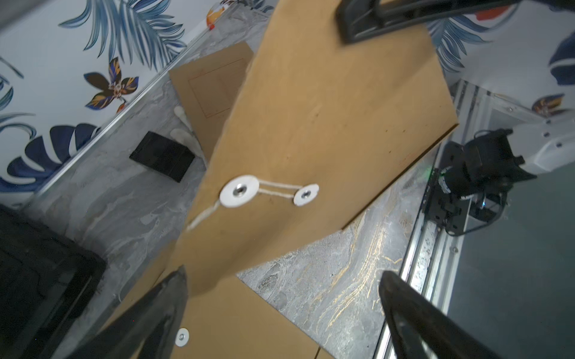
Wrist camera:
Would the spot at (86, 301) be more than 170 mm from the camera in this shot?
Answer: yes
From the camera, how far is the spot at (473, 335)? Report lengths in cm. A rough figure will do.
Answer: 35 cm or so.
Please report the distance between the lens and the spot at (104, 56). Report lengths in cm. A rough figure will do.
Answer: 44 cm.
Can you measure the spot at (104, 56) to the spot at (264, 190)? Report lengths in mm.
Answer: Approximately 535 mm.
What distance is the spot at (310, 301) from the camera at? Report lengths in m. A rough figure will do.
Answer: About 0.37 m from the camera.
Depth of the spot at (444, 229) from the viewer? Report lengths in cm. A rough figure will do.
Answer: Roughly 41 cm.
